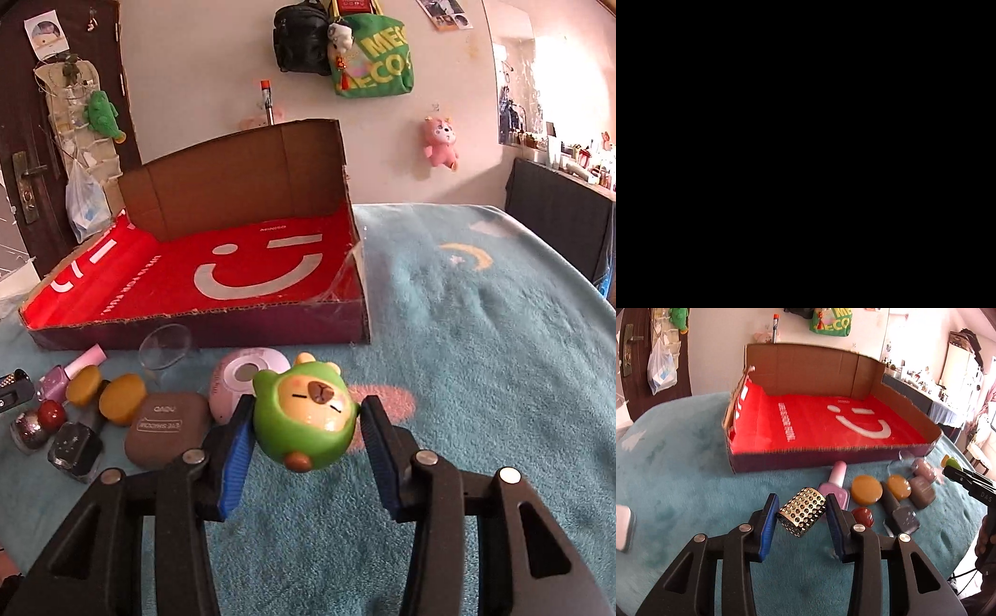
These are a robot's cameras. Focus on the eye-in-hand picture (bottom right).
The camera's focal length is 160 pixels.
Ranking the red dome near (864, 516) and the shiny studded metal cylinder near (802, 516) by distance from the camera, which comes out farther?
the red dome
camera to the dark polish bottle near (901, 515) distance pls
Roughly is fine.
14 cm
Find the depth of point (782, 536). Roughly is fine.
13 cm
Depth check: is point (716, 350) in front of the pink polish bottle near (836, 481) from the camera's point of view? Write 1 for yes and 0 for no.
0
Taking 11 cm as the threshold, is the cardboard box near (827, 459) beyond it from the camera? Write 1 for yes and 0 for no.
1
